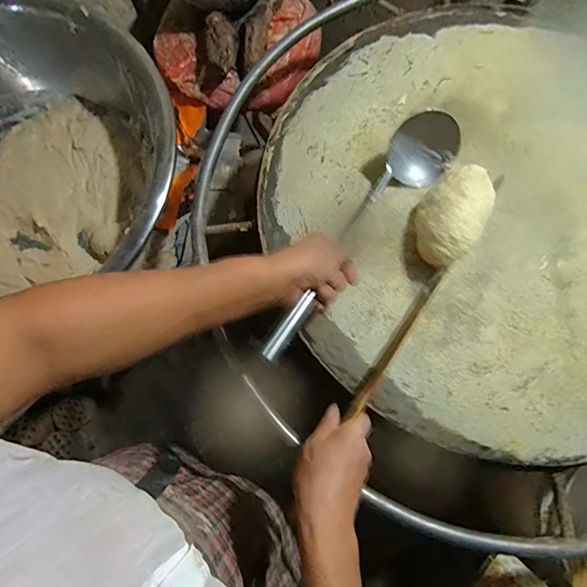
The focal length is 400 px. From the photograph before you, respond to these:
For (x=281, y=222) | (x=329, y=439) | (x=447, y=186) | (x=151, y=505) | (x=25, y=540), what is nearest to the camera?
(x=25, y=540)

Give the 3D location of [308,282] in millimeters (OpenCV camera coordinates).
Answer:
(14, -11, 391)

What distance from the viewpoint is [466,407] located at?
1.513 ft

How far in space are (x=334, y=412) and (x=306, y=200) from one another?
0.887 ft

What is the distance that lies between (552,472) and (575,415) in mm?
70

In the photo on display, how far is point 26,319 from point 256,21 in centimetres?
68.2

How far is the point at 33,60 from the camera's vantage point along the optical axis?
2.466 ft

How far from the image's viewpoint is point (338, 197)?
530 mm

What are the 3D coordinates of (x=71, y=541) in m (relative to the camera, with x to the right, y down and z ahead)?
(-0.116, 0.129, 0.211)

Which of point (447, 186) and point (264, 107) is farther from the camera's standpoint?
point (264, 107)

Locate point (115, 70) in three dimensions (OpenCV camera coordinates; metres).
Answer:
(-0.345, -0.433, 0.783)

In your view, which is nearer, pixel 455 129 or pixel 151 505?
pixel 151 505

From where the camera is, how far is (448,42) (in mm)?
597

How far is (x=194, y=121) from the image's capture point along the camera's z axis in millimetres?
785

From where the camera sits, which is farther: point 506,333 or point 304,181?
point 304,181

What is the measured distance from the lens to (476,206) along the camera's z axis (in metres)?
0.46

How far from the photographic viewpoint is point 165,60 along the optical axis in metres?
0.78

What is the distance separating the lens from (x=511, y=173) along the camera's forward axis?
0.53 metres

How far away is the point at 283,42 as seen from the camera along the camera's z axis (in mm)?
631

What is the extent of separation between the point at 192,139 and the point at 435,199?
1.673 ft

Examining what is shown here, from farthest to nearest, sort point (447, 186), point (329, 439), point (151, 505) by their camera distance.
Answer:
point (447, 186)
point (329, 439)
point (151, 505)

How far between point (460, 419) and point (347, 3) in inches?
25.71

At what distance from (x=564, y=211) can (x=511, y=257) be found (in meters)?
0.10
